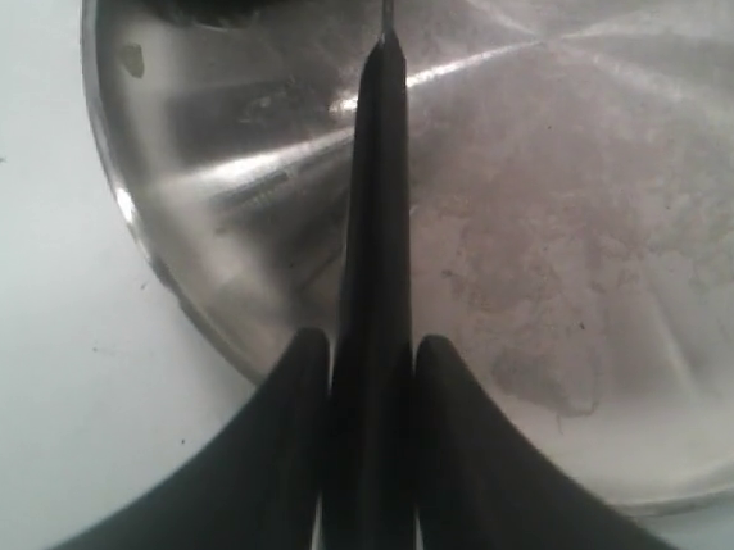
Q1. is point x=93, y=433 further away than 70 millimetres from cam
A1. Yep.

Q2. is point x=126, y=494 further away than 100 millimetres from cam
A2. Yep.

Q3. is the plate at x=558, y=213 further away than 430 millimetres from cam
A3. Nope.

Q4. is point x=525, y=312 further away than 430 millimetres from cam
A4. Nope.

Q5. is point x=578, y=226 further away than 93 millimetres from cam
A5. Yep.

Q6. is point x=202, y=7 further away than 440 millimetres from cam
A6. Nope.

